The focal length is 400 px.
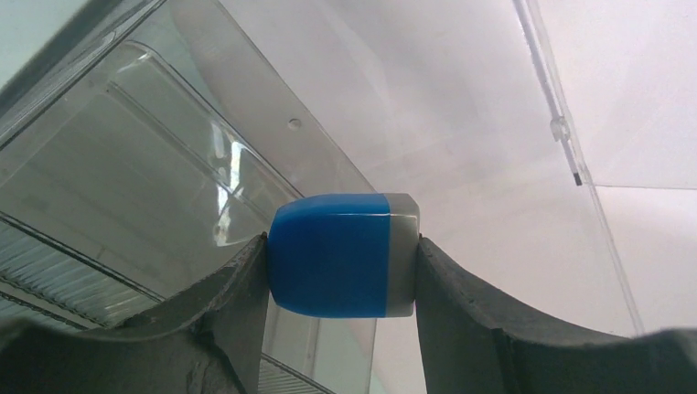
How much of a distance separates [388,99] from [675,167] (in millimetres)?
266

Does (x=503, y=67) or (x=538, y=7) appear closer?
(x=538, y=7)

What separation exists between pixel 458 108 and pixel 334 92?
132mm

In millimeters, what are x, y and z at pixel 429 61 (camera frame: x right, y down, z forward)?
(77, -129, 377)

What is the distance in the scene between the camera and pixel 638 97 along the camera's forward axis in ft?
1.084

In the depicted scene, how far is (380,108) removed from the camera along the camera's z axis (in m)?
0.416

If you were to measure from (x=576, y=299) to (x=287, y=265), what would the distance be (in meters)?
0.411

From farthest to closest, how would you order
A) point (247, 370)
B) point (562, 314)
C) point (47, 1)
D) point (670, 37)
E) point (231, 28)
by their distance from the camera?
point (562, 314), point (47, 1), point (670, 37), point (231, 28), point (247, 370)

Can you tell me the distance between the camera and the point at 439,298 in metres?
0.104

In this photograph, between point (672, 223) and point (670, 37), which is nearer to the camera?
point (670, 37)

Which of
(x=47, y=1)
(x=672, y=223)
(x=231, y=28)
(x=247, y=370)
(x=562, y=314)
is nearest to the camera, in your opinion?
(x=247, y=370)

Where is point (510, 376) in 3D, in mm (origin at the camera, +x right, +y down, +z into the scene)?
(25, 28, 61)

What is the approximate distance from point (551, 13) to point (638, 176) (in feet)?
0.554

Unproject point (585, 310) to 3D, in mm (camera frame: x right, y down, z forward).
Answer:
(261, 125, 431)

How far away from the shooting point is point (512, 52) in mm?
350

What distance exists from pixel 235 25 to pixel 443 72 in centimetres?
20.8

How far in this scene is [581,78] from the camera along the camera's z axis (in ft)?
1.120

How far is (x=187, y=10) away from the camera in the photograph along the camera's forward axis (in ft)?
0.745

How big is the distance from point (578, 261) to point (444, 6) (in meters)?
0.290

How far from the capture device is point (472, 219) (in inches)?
17.05

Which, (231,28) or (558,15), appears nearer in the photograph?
(231,28)

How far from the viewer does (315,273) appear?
0.132m

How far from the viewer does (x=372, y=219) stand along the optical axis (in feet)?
0.419
